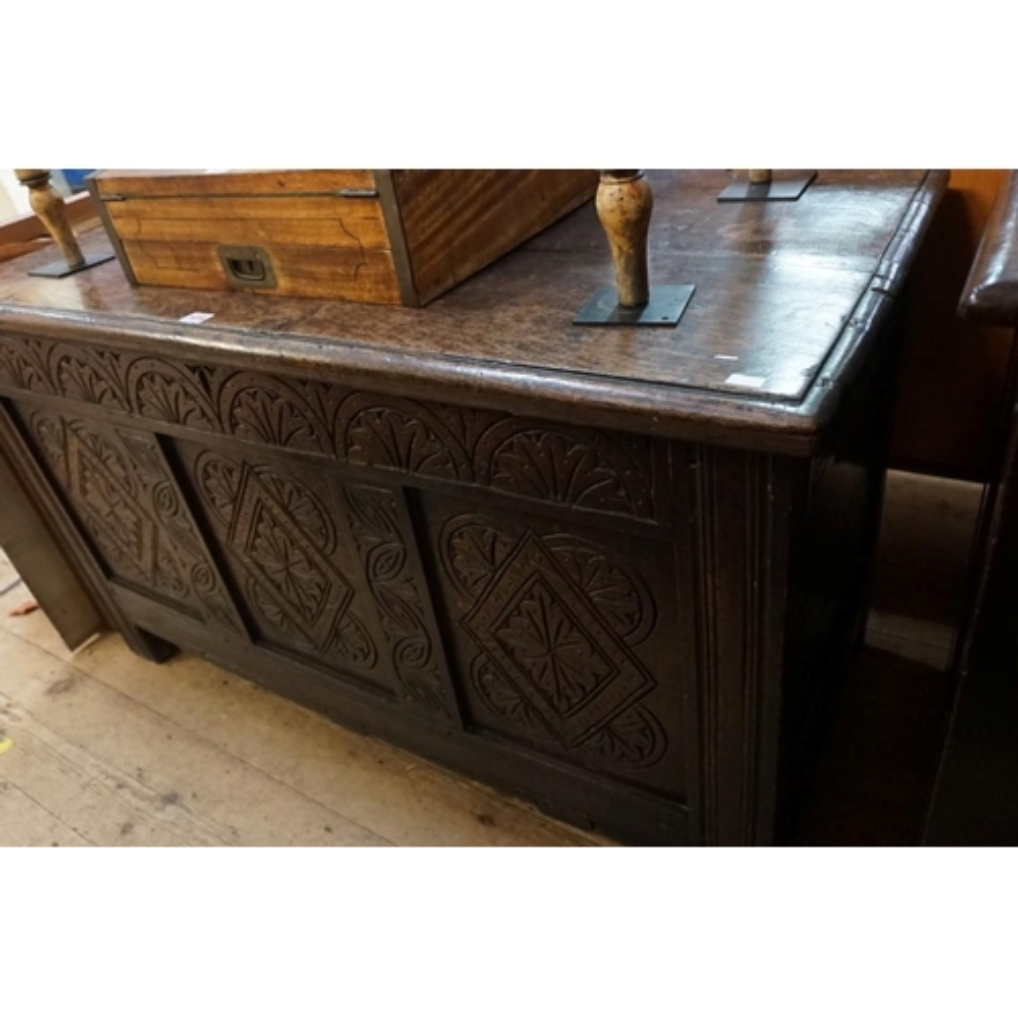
Prompt: What's the straight distance from the small wooden box located at (330, 227) over to the diamond carved panel located at (554, 646)? Use m. No need to be exact.
Response: Roughly 0.5 m.

Prompt: What's the depth of the carved front panel located at (562, 640) in this frame? Use m. No need to be exact.
Response: Roughly 1.2 m.

Prompt: Tell me the distance from the viewpoint to the small wooden box. Use m. No need to be exact.
Response: Roughly 1.2 m.

Prompt: Please report the distance between the lens and the diamond carved panel located at (554, 646). Use m. No need to be exact.
Response: Roughly 1.2 m.

Prompt: What distance is the black metal base plate located at (636, 316) from the camera at? Use m. No need to be exact.
Response: Roughly 1.1 m.

Prompt: Does pixel (615, 670) or pixel (220, 811) sit farther from the camera?
Response: Pixel (220, 811).

Prompt: How far does pixel (145, 218) lie from the point of view of this shot? Use m. No need to be exact.
Response: Roughly 1.3 m.

Prompt: What's the camera's distance to pixel (471, 746)? Use m. No need to be exact.
Response: Roughly 1.4 m.

